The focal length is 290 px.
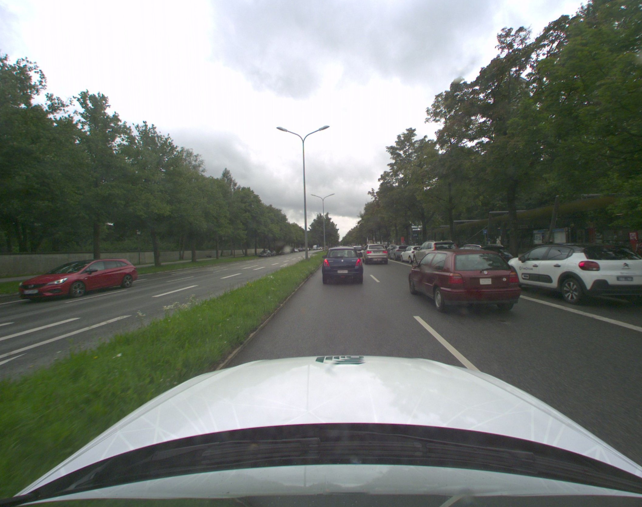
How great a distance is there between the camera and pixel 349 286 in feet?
36.2

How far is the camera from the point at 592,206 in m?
21.3

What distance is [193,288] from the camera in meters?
12.9

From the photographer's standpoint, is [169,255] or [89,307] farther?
[169,255]

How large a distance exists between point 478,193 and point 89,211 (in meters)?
24.5

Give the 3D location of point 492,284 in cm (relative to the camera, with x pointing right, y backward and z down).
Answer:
(332, -553, 59)

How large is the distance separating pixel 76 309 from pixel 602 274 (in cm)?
1409

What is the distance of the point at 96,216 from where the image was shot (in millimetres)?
21936

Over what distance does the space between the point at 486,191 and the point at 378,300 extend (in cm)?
871

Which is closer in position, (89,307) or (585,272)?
(585,272)

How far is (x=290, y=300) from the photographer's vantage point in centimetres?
864

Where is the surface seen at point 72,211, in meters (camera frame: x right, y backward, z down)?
(-16.10, -19.96, -2.72)

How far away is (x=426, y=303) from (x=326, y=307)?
2.57 metres

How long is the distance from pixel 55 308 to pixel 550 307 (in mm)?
13994

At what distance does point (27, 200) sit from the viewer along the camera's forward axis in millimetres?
17779

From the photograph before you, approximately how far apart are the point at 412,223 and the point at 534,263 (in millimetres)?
28602

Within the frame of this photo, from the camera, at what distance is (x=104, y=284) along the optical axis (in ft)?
44.2

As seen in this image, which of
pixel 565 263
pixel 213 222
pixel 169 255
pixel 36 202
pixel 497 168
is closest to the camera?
pixel 565 263

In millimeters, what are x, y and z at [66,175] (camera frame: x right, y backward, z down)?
(-15048, -18173, -4589)

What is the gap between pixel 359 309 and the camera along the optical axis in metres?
7.02

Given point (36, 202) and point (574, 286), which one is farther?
point (36, 202)

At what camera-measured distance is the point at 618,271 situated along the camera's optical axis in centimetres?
635

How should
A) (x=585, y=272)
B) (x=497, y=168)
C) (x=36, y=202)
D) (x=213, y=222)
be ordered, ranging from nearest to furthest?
(x=585, y=272)
(x=497, y=168)
(x=36, y=202)
(x=213, y=222)
